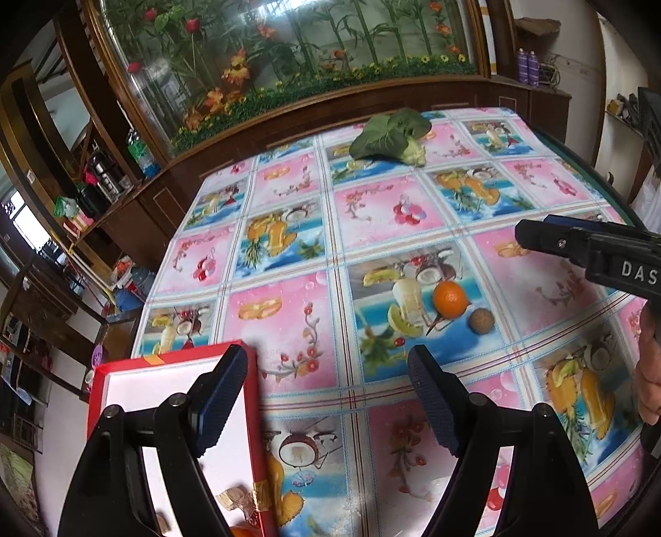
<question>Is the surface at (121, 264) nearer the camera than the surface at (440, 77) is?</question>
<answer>No</answer>
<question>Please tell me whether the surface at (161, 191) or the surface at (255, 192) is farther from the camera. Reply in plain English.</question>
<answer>Out of the surface at (161, 191) and the surface at (255, 192), the one further from the camera is the surface at (161, 191).</answer>
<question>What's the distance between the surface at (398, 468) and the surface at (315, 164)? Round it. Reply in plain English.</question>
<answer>The vector from the surface at (398, 468) to the surface at (315, 164) has a length of 46 centimetres.</answer>
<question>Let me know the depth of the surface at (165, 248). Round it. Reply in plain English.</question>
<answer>The depth of the surface at (165, 248) is 132 centimetres.</answer>
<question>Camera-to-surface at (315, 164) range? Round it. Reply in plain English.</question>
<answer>Along the camera's viewing axis, the surface at (315, 164) is 43 centimetres out.</answer>
